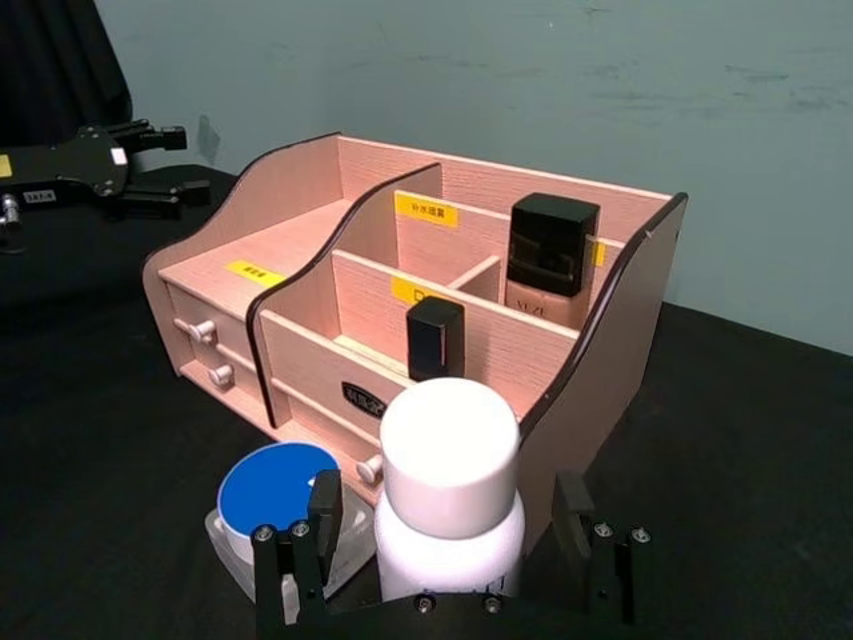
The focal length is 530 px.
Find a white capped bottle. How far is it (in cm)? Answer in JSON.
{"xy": [449, 467], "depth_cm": 12.3}
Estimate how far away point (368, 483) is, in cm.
28.6
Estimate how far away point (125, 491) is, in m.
0.296
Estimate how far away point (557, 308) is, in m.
0.264
